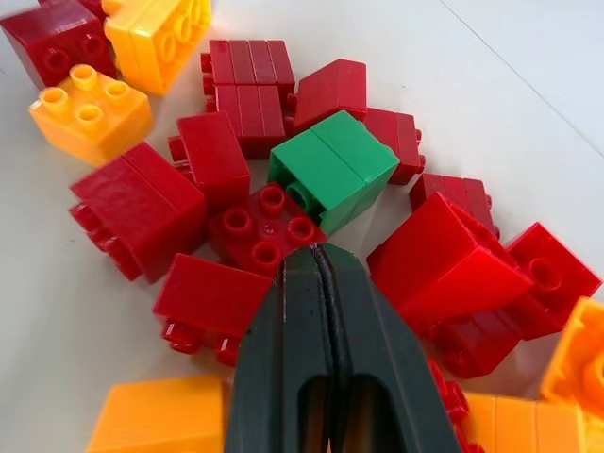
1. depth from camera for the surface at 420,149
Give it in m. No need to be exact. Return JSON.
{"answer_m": 0.18}
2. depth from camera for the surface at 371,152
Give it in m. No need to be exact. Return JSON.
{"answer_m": 0.13}
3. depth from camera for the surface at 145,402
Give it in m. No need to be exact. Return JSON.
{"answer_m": 0.09}
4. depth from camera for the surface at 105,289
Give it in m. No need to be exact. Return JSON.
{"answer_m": 0.12}
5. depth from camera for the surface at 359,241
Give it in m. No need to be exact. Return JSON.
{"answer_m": 0.15}
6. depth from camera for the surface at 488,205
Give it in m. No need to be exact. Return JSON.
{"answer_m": 0.14}
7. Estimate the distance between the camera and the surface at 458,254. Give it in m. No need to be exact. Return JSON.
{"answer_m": 0.10}
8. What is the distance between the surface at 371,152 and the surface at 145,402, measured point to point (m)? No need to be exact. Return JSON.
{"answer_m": 0.10}
